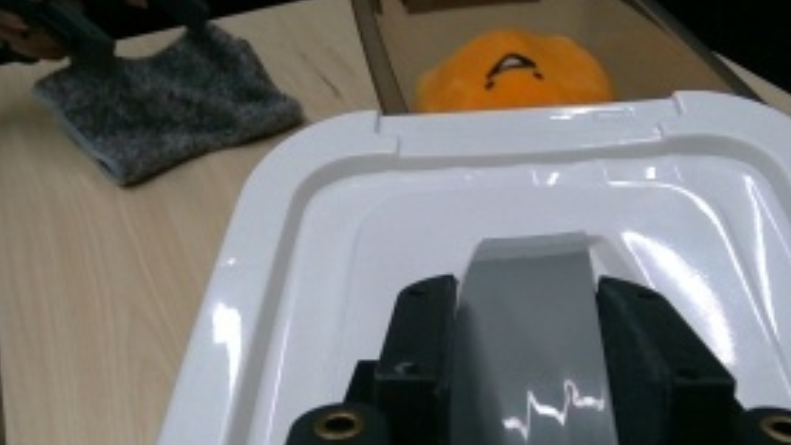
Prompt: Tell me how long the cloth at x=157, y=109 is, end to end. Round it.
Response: 14 cm.

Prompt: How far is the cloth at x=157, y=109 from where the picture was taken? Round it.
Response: 44 cm.

